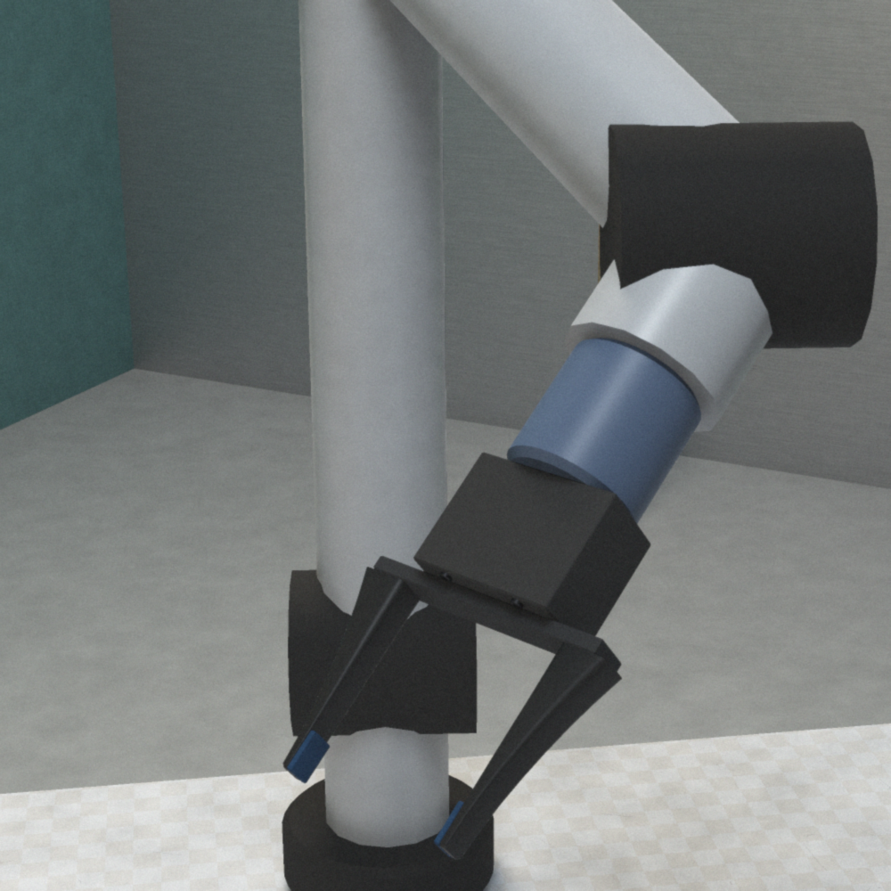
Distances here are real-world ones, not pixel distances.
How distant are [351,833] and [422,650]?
11.7cm

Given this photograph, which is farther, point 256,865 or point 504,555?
point 256,865

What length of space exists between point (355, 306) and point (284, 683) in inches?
71.31

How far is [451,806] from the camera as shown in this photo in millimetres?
1038

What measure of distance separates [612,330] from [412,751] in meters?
0.354

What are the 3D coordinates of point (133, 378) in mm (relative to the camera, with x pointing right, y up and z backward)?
(-643, 139, -3981)

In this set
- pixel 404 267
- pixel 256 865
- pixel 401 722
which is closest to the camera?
pixel 404 267

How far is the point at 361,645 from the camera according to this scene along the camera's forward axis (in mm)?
701

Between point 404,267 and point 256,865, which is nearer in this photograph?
point 404,267

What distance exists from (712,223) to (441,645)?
327mm

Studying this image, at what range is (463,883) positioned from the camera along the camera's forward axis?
100.0cm

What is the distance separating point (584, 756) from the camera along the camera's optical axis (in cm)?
116.0

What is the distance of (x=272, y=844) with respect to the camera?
1070 millimetres

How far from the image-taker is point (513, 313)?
3.584 meters

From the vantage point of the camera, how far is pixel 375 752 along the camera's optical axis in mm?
983

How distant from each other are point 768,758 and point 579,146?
1.711 feet

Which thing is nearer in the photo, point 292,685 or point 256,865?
point 292,685

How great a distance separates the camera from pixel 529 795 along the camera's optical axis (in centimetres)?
111.8

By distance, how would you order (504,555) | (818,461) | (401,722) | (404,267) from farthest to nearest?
(818,461), (401,722), (404,267), (504,555)

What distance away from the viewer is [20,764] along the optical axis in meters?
2.467

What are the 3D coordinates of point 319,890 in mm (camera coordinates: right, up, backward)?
(-65, -229, -996)

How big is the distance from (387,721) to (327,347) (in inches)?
7.59

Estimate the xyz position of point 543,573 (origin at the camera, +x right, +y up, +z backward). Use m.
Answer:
(0.034, -0.044, -0.669)
